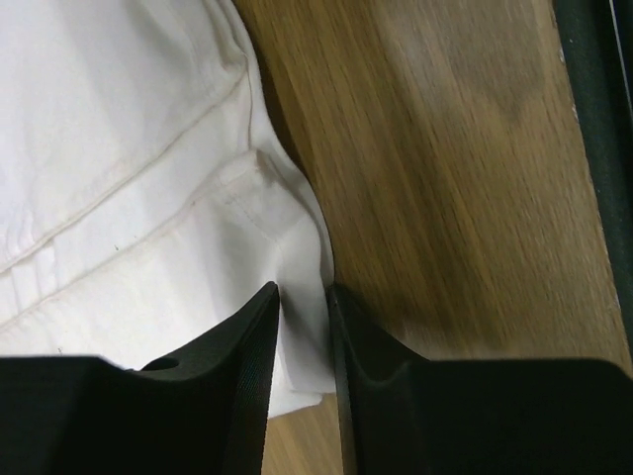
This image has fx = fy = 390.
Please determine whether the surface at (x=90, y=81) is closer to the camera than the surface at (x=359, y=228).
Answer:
no
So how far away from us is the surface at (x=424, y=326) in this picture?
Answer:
139 mm
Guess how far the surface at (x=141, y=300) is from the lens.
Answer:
202 mm
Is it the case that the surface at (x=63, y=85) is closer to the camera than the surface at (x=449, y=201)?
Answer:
no
